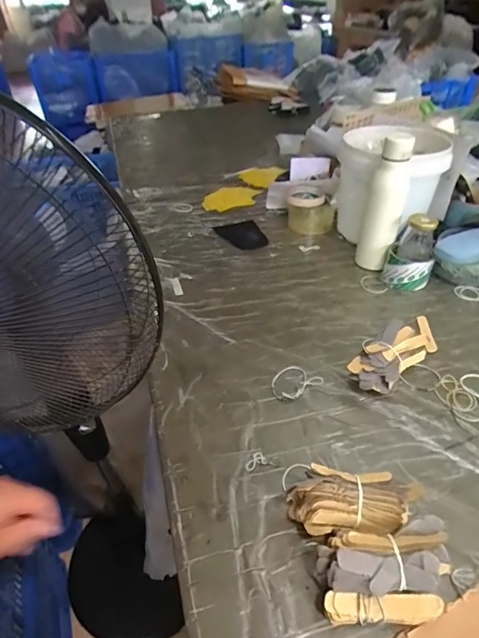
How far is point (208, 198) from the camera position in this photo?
108.8cm

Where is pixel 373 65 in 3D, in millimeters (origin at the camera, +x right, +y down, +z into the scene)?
(655, -1238, 1987)

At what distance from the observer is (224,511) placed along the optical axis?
0.43 m

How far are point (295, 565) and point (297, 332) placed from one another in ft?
1.15

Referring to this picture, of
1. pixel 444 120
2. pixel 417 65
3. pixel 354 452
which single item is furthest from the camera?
pixel 417 65

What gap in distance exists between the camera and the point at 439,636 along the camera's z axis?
34.0 cm

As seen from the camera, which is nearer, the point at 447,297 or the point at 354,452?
the point at 354,452

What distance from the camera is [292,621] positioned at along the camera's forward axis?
35.4 centimetres

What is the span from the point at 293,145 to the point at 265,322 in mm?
964

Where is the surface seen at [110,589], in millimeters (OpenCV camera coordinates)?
(-332, 694, 1046)

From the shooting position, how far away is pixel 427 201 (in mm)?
824

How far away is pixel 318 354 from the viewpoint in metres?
0.62

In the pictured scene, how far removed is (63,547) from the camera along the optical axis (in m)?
1.09

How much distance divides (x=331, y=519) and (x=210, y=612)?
0.445 ft

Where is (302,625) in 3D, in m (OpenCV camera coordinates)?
(0.054, 0.265, 0.352)

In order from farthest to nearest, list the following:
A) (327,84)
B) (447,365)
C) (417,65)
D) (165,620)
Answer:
(417,65), (327,84), (165,620), (447,365)

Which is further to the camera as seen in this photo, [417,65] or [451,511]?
[417,65]

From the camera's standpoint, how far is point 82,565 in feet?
3.52

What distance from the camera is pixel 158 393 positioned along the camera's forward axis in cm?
55.2

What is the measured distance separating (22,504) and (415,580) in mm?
359

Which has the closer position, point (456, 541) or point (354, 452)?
point (456, 541)

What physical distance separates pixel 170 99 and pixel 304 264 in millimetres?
1731

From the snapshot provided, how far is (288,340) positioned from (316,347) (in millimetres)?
44
